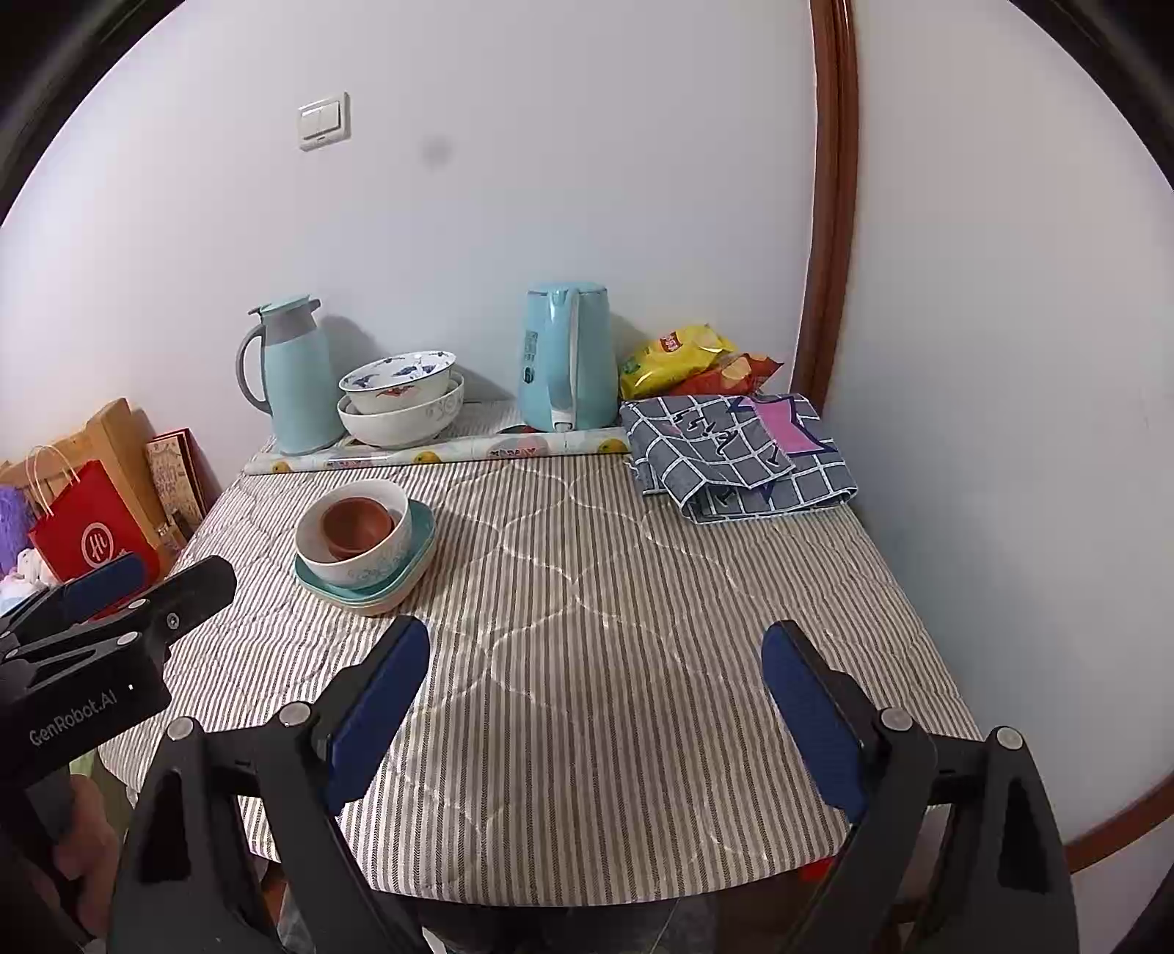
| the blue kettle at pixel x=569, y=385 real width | 4.9 inches. |
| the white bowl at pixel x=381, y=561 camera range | 14.2 inches. |
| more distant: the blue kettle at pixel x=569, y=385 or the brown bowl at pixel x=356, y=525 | The blue kettle. |
